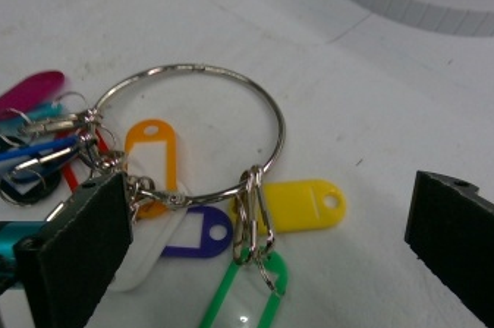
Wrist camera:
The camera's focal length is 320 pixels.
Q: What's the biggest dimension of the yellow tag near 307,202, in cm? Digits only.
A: 3.2
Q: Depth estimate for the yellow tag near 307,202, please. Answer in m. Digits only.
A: 0.130
